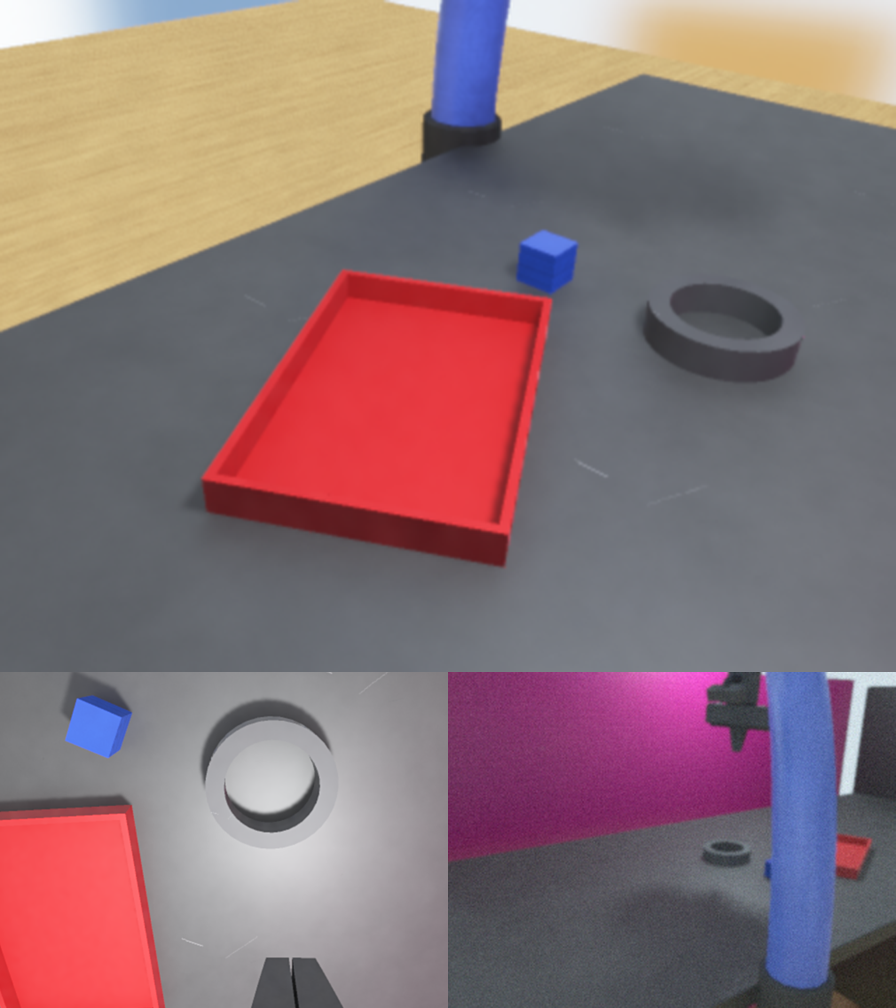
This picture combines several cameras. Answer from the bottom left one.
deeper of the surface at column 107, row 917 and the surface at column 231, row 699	the surface at column 107, row 917
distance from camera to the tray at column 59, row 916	39.7 cm
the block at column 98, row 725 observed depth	29.6 cm
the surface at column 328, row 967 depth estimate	41.6 cm
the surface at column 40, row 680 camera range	31.5 cm
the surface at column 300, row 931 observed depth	39.9 cm
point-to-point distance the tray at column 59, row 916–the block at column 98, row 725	19.5 cm
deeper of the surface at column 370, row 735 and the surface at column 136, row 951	the surface at column 136, row 951
